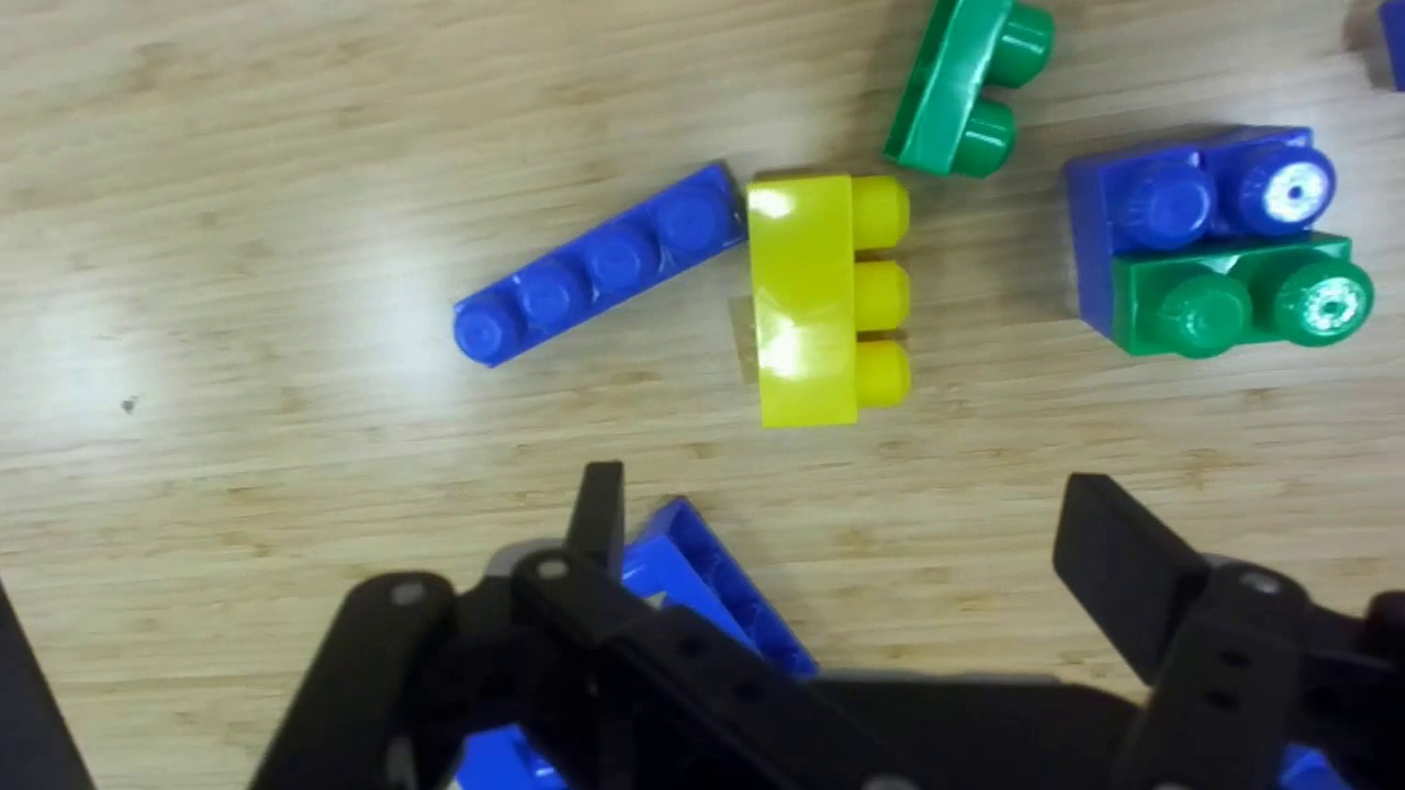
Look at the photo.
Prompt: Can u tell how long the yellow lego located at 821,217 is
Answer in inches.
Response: 3.7 in.

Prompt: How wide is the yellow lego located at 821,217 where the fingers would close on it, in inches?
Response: 2.3 in.

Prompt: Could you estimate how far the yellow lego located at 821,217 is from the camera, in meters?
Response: 0.294 m.

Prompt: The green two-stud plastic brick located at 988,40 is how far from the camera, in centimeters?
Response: 26.5 cm.

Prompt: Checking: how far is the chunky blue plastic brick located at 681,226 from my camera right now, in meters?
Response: 0.296 m.

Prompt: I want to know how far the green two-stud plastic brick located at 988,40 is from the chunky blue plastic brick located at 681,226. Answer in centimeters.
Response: 12.0 cm.

